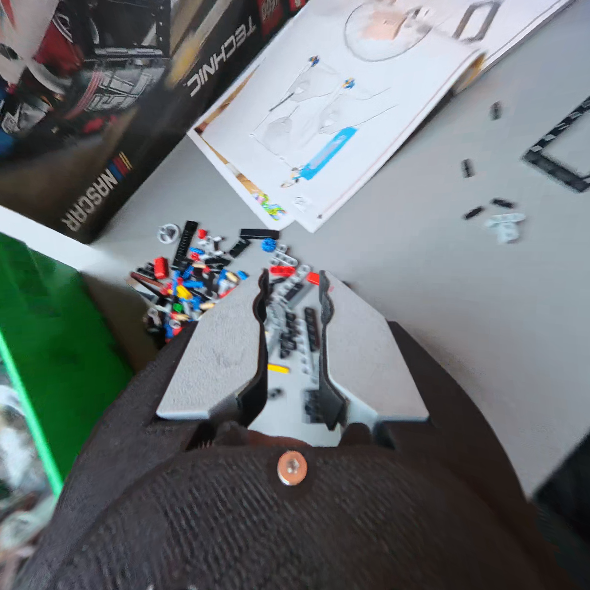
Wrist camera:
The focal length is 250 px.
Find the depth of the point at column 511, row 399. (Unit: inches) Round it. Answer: 7 in
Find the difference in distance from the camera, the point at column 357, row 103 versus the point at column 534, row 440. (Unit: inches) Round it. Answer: 3 in
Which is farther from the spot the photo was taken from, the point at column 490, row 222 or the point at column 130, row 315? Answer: the point at column 130, row 315
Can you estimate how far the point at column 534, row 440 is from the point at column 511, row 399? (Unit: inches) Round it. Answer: 1 in
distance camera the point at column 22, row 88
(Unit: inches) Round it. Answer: 7 in
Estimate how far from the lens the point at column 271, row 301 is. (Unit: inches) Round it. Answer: 9 in
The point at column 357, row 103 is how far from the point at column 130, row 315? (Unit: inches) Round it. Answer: 12 in
